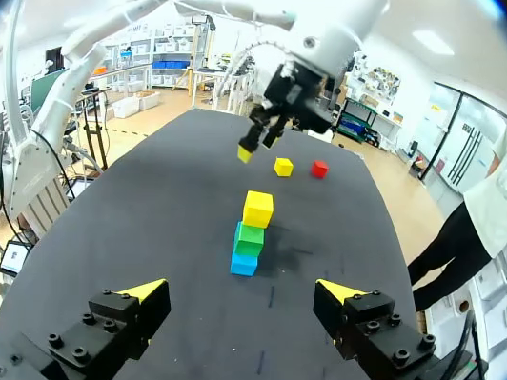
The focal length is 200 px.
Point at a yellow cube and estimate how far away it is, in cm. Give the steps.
Position in the image: (258, 202)
Endpoints: (255, 225), (261, 192)
Size in pixels = sqrt((261 - 255)**2 + (225 - 192)**2) = 34 px
Real size ~ 4.0 cm
Depth = focal length * real size / size in pixels = 200 * 4.0 / 34 = 23.5 cm
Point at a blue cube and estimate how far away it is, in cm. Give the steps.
Position in the image: (244, 266)
Endpoints: (230, 262), (257, 267)
Size in pixels = sqrt((257 - 230)**2 + (267 - 262)**2) = 27 px
Real size ~ 3.3 cm
Depth = focal length * real size / size in pixels = 200 * 3.3 / 27 = 24.4 cm
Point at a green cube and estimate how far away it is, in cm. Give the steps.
Position in the image: (248, 237)
Endpoints: (246, 255), (252, 226)
Size in pixels = sqrt((252 - 246)**2 + (255 - 226)**2) = 30 px
Real size ~ 3.6 cm
Depth = focal length * real size / size in pixels = 200 * 3.6 / 30 = 24.0 cm
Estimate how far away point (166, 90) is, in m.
3.584
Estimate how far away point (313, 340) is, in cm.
20.6
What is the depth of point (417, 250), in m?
1.419
